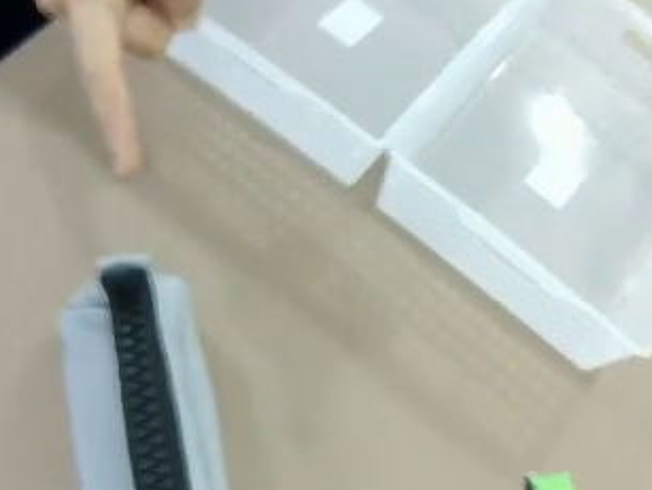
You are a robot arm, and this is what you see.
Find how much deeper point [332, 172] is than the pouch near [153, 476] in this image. 20.5 cm
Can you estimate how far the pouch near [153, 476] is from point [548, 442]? 28.1 cm
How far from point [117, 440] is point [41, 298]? 10.8 cm
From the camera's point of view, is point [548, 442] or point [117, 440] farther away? point [548, 442]
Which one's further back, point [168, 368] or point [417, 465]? point [417, 465]
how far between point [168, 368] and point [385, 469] 16.7 cm
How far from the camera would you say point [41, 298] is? 46.5 cm
